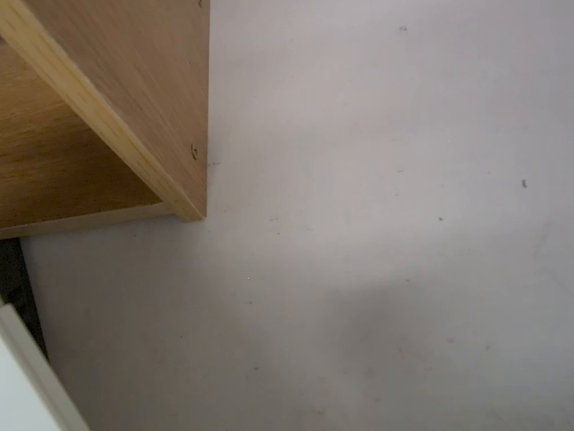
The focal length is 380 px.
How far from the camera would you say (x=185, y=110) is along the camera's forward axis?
174mm

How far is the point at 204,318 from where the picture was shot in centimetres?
16.6

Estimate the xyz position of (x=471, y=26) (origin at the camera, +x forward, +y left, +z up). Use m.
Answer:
(0.204, -0.086, 0.084)

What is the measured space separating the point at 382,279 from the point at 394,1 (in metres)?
0.141

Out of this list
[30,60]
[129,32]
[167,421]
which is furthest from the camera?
[167,421]

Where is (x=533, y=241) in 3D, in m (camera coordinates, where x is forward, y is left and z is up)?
(0.161, -0.092, -0.010)

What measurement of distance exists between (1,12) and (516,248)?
0.180 meters

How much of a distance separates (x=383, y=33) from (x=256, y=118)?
0.250 feet

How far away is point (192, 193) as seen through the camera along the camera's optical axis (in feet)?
0.555

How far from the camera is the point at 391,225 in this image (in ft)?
0.560

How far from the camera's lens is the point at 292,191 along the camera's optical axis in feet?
0.602

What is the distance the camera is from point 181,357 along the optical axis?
16.0 cm

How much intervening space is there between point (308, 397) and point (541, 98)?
15.4 cm

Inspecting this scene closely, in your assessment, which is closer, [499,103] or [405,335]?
[405,335]

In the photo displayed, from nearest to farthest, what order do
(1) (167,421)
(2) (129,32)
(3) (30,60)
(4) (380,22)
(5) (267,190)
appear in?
(3) (30,60)
(2) (129,32)
(1) (167,421)
(5) (267,190)
(4) (380,22)

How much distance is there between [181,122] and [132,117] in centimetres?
4.4

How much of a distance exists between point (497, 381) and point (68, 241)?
0.664 feet

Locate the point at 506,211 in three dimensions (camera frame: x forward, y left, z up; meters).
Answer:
(0.167, -0.085, 0.001)

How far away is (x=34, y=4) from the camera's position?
0.269 feet

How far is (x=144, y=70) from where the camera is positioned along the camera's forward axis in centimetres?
13.6

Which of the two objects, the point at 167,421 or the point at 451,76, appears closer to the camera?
the point at 167,421

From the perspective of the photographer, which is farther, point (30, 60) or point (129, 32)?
point (129, 32)

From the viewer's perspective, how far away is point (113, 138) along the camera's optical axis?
0.122 metres
